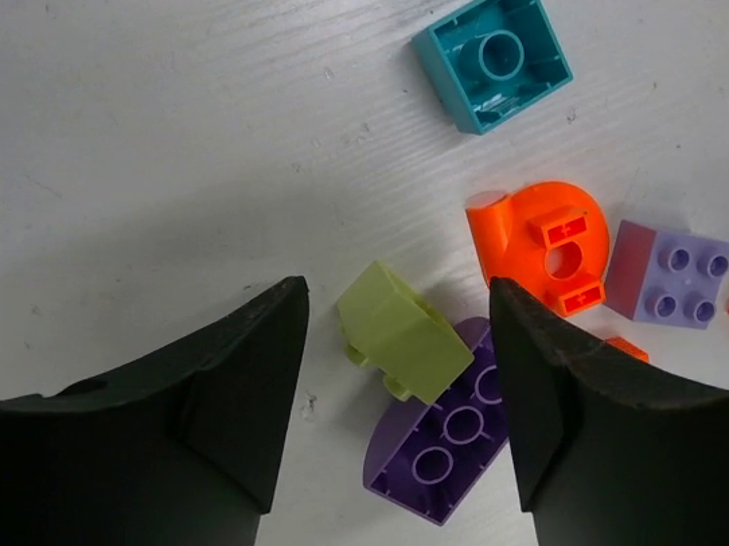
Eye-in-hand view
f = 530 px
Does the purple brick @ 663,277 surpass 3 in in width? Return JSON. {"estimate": false}
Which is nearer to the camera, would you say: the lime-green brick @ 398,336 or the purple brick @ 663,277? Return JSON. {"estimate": "lime-green brick"}
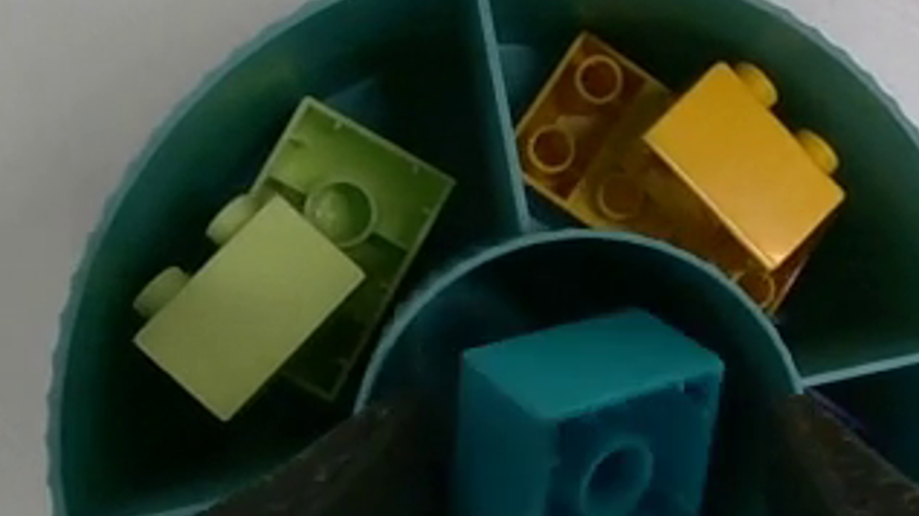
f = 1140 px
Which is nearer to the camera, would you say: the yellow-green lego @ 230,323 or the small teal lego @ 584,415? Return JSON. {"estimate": "small teal lego"}
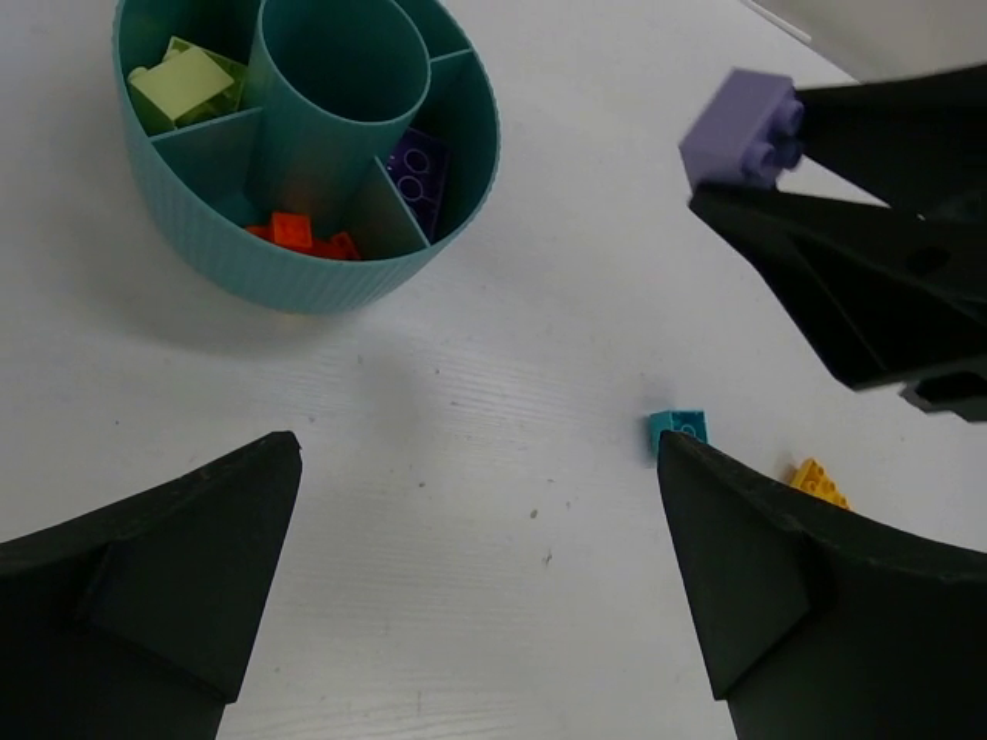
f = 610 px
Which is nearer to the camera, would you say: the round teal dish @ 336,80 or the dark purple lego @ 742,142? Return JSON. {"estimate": "dark purple lego"}
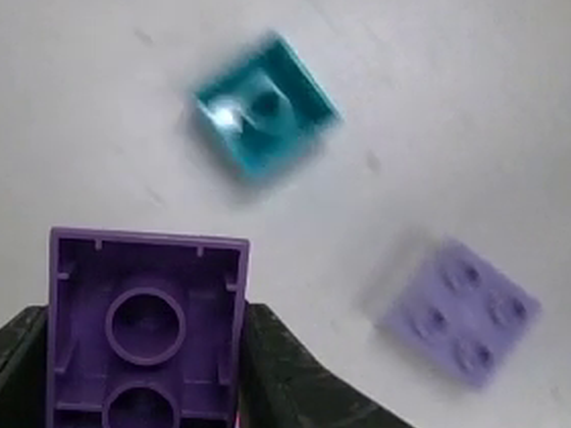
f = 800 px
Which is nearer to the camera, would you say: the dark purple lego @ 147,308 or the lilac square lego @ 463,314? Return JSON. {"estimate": "dark purple lego"}
